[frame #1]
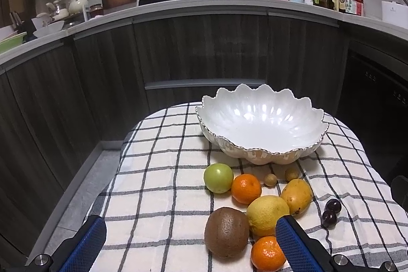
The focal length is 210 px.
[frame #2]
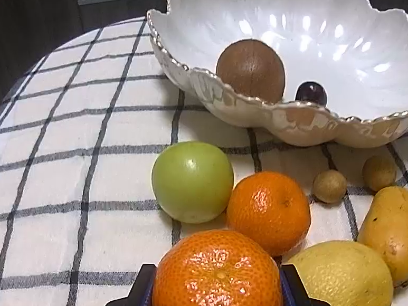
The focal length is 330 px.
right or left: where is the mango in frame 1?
Right
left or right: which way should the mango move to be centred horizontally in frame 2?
Left
